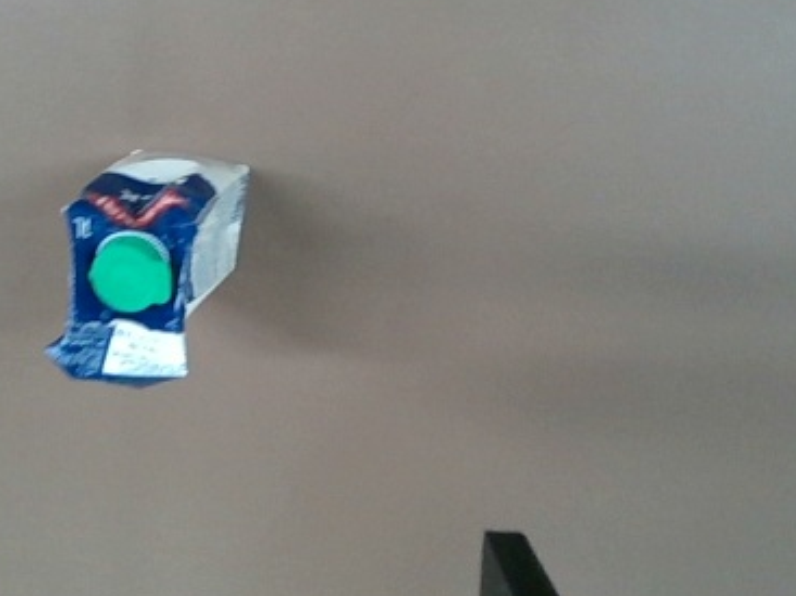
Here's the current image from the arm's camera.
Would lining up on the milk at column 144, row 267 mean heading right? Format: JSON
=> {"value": false}
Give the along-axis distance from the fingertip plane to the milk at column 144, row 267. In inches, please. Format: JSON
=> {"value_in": 7.7}
